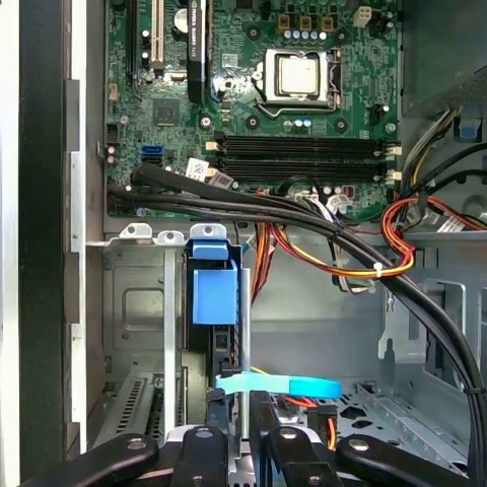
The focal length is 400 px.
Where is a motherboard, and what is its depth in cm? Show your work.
Location: (239, 95)
Edges: (107, 109), (397, 109)
Apparent span = 397 - 107 = 290 px
Actual span: about 24.6 cm
Depth = focal length * actual span / apparent span = 400 * 24.6 / 290 = 33.9 cm
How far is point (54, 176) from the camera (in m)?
0.170
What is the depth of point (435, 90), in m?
0.305
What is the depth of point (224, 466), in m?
0.093
